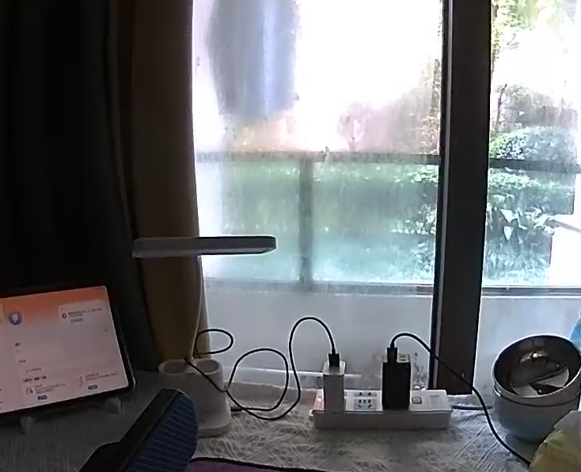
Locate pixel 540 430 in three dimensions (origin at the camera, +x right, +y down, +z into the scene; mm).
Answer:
(298, 241, 505)

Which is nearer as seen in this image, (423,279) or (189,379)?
(189,379)

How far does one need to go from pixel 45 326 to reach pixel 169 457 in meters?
0.643

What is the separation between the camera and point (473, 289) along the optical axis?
29.46 inches

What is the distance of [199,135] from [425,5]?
1.441 feet

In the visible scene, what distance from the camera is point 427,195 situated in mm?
791

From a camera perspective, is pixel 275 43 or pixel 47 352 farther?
pixel 275 43

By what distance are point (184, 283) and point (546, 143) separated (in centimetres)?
63.2

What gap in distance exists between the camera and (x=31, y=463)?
494mm

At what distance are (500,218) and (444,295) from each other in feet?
0.537

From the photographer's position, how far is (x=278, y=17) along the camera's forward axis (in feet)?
2.509

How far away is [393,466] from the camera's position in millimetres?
525

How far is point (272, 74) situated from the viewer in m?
0.781

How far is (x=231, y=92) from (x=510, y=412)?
644 mm

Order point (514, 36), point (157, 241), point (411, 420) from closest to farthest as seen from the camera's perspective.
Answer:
1. point (157, 241)
2. point (411, 420)
3. point (514, 36)

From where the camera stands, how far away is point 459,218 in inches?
29.03

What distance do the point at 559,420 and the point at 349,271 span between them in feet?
1.456

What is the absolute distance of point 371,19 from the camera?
75.0 centimetres

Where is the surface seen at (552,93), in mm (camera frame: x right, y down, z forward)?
(434, -248, 714)

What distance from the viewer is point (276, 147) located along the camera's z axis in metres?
0.801

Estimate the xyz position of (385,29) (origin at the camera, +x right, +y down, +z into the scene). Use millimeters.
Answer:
(146, -345, 751)

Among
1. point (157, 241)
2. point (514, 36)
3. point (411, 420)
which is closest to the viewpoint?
point (157, 241)

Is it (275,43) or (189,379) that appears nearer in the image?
(189,379)
